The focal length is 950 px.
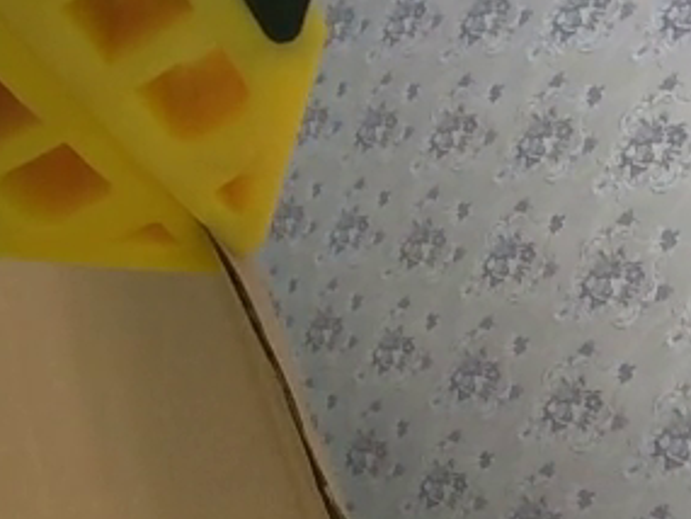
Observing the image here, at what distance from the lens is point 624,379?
0.590 m

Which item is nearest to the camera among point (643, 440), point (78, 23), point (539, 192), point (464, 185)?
point (78, 23)

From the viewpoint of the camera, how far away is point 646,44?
61.4 cm

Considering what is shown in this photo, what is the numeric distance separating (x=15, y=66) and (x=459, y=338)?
0.620 metres

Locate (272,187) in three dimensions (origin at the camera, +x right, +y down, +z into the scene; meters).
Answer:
(-0.009, -0.008, 0.116)

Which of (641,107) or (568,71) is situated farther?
(568,71)

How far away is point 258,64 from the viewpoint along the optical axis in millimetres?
102

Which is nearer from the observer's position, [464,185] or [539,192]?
[539,192]

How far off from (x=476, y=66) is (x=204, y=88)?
2.076ft

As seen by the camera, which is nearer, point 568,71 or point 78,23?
point 78,23

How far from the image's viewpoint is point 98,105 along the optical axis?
10.0 centimetres

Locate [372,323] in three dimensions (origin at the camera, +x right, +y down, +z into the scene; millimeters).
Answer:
(22, 53, 769)

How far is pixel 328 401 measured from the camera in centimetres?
79.5

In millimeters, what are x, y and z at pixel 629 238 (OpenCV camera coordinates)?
(182, -13, 602)

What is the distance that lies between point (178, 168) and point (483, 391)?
1.924ft

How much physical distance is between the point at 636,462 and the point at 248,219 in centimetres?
51.3

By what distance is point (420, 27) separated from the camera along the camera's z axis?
769mm

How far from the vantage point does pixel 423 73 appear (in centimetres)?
76.0

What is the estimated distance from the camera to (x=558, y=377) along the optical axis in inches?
24.67

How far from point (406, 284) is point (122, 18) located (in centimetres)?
65.4

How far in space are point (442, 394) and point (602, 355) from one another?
5.57 inches

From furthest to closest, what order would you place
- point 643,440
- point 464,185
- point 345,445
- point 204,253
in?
point 345,445
point 464,185
point 643,440
point 204,253

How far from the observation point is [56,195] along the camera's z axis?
4.40 inches
